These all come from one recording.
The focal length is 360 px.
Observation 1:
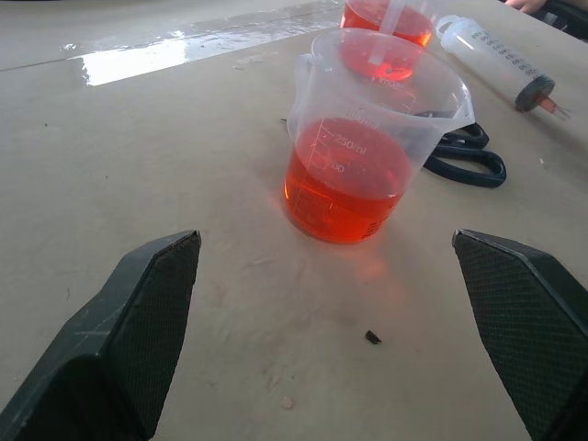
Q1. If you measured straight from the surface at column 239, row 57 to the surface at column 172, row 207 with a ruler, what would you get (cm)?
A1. 16.7 centimetres

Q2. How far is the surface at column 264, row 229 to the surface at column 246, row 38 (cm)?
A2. 21.1 centimetres

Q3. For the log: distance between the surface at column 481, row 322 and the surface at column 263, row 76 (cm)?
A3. 23.8 centimetres

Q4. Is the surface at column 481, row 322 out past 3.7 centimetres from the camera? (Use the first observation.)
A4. yes

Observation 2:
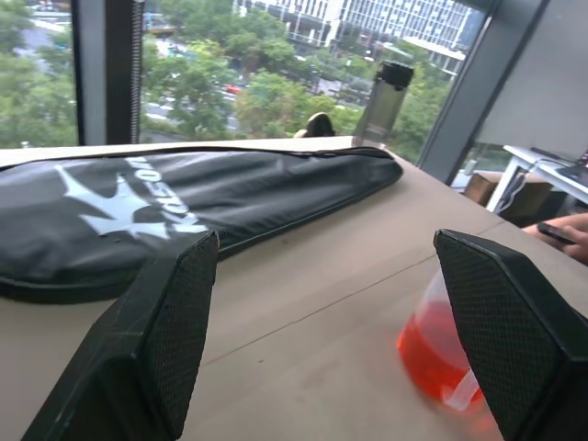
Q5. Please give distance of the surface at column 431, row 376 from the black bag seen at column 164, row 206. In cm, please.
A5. 28.4 centimetres

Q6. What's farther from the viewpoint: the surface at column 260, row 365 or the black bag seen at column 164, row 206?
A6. the black bag seen at column 164, row 206

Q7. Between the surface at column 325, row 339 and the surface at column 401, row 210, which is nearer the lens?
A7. the surface at column 325, row 339

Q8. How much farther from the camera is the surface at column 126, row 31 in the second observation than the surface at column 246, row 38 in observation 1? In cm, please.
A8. 24.6 centimetres

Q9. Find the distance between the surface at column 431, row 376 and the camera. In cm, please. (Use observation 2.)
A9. 29.5 centimetres

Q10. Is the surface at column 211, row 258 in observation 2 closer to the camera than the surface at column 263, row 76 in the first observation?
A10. yes

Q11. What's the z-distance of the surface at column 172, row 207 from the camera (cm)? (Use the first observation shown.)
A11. 17.2 centimetres

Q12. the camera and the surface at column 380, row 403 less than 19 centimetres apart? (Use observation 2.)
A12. no

